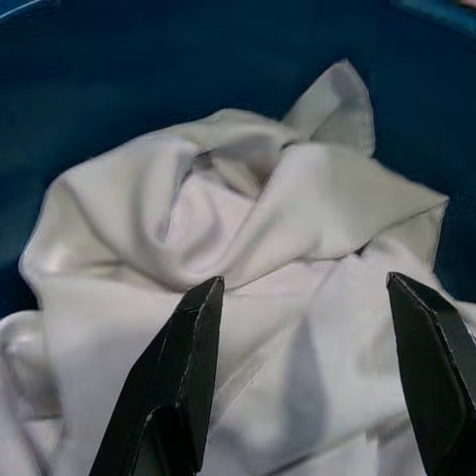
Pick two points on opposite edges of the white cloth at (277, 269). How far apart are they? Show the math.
Physical size ≈ 21.1 cm
Opposite edges: (21, 269), (430, 269)
Size in the image = 430 − 21 = 409 px
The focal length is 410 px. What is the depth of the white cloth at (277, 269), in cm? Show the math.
Depth = focal length × physical size / size in the image = 410 × 21.1 / 409 = 21.2 cm
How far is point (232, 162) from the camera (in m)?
0.230
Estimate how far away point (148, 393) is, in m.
0.070
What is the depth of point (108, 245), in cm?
18.1
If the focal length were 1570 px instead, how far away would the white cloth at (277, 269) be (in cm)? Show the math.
Depth = focal length × physical size / size in the image = 1570 × 21.1 / 409 = 81.0 cm
